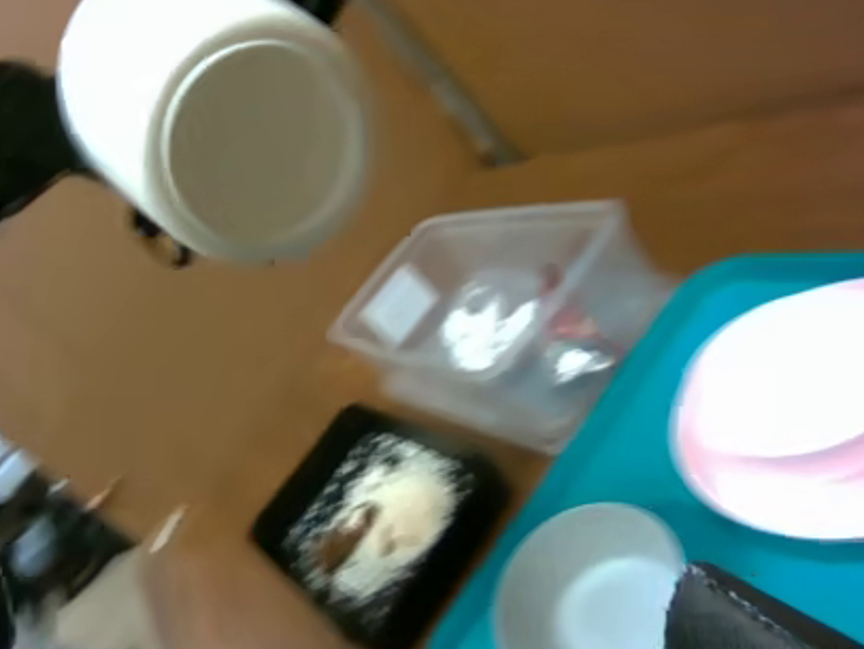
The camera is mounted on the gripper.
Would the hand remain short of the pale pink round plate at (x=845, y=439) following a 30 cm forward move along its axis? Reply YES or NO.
NO
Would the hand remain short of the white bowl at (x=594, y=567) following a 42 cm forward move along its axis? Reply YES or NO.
NO
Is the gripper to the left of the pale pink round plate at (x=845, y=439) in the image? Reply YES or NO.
YES
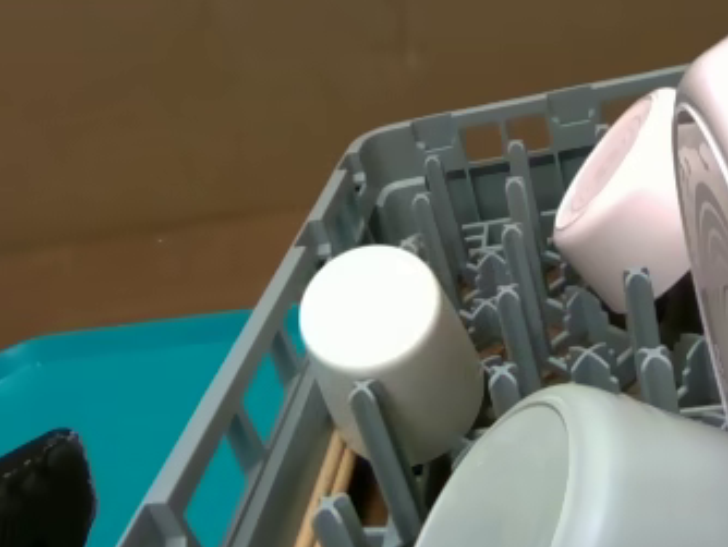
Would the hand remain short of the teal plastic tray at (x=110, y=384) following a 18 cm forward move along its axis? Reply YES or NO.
YES
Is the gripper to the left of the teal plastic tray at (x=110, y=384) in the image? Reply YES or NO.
NO
